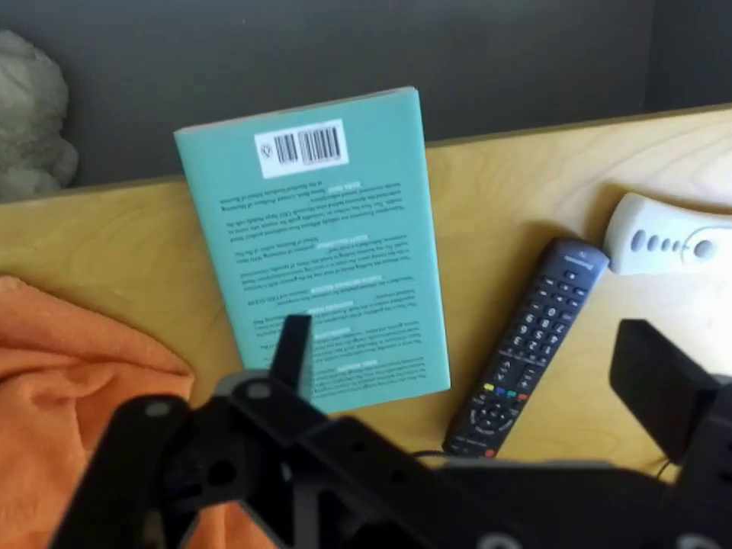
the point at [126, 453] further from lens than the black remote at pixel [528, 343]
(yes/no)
no
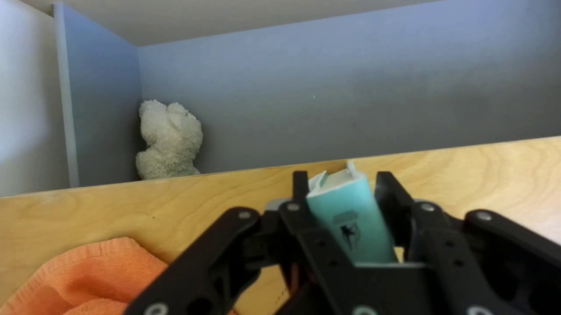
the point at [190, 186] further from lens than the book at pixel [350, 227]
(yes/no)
yes
